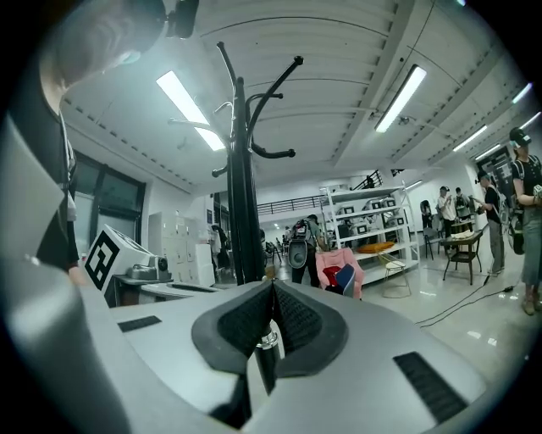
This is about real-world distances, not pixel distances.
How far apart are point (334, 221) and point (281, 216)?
16.609ft

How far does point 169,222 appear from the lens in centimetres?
196.8

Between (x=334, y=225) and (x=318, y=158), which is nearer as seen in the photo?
(x=334, y=225)

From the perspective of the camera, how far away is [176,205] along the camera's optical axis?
8.823 feet

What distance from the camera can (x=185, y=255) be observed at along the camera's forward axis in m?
2.240

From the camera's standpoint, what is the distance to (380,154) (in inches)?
102.31

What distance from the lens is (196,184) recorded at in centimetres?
318.3

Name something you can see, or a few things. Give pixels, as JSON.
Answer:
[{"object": "silver ring", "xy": [266, 344]}]

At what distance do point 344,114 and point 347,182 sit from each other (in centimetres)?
609.0

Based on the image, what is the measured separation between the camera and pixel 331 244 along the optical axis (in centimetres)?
270.8

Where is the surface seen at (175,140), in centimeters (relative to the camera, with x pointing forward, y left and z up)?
(165.6, 164.8, 132.8)

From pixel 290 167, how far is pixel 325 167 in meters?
0.882

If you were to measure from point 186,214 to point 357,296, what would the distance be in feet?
13.056

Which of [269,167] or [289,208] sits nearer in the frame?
[269,167]

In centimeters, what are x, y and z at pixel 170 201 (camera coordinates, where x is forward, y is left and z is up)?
(252.0, 240.2, 40.8)

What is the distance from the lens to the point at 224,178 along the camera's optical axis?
3.170m

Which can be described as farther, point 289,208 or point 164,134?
point 289,208

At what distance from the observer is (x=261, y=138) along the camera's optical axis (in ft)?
6.806
